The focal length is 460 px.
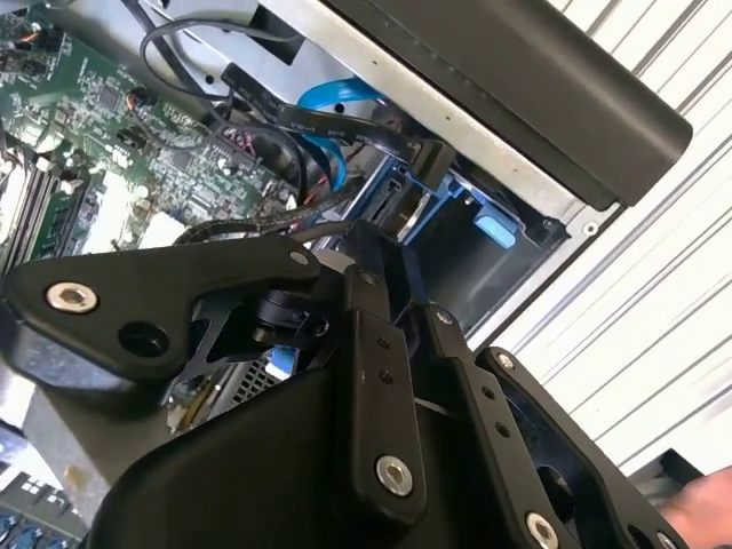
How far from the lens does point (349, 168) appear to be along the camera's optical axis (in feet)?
0.71

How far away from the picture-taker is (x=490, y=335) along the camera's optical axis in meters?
0.17

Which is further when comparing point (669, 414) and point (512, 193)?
point (669, 414)

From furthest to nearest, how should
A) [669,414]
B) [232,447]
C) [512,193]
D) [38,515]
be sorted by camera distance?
[669,414] > [38,515] > [512,193] > [232,447]

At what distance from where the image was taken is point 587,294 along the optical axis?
1.128ft

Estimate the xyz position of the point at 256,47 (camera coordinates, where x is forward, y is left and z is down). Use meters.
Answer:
(0.210, 0.050, -0.105)

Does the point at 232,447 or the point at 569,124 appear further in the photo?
the point at 569,124

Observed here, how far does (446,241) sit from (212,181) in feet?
0.62

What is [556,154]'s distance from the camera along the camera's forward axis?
144mm

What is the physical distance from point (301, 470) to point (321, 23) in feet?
0.41

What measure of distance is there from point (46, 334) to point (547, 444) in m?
0.10

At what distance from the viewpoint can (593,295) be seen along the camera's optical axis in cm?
34.4

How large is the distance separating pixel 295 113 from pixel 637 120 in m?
0.10

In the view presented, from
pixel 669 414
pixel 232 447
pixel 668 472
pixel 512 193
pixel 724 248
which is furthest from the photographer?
pixel 668 472

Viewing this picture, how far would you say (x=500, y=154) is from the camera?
14.6cm

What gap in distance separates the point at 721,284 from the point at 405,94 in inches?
12.28

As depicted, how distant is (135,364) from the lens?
65 millimetres

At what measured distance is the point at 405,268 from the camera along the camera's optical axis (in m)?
0.14

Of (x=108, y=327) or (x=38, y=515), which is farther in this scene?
(x=38, y=515)

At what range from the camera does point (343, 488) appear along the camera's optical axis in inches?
2.44

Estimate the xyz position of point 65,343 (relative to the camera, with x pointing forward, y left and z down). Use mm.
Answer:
(62, 42, 10)

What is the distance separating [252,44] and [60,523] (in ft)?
1.22

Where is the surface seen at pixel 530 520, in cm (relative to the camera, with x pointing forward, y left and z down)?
(6.5, -2.4, 3.6)
